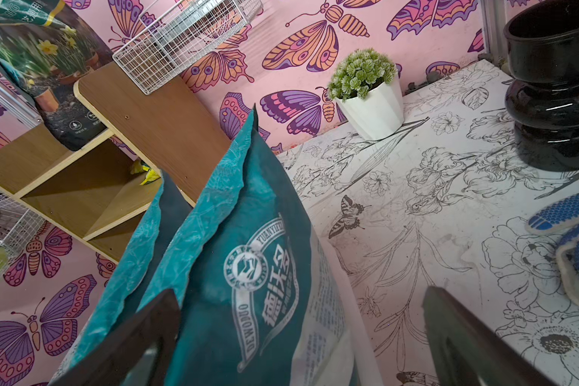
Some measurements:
[request] Would you say the black pot at (564,35) is less than 6 inches from the gripper's fingertips?
[reply] no
